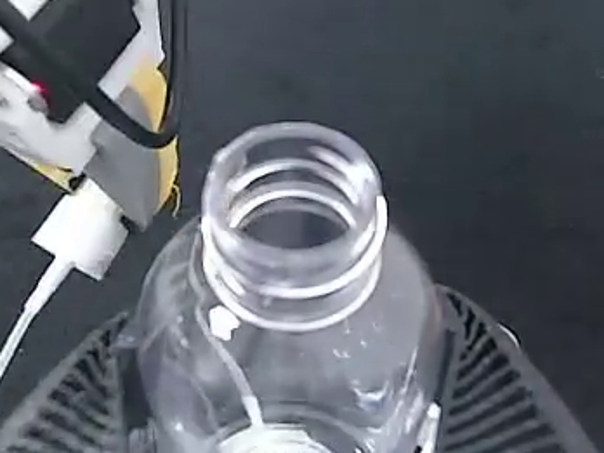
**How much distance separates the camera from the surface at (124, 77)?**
The camera is 7.1 inches from the surface at (124, 77).

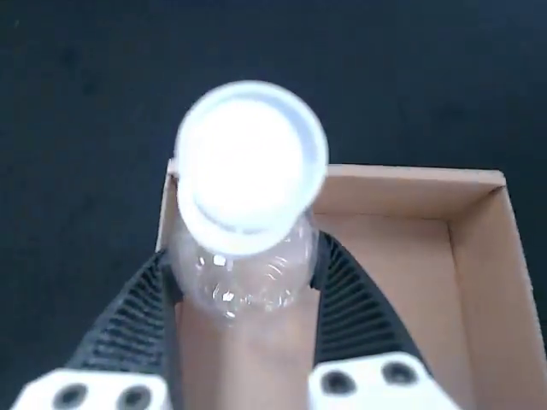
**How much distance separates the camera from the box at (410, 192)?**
The camera is 7.3 inches from the box at (410, 192).

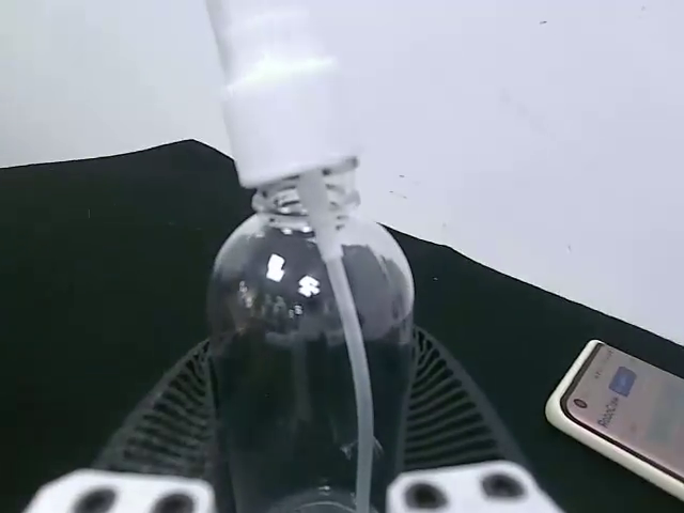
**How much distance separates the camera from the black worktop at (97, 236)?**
The camera is 11.0 inches from the black worktop at (97, 236).

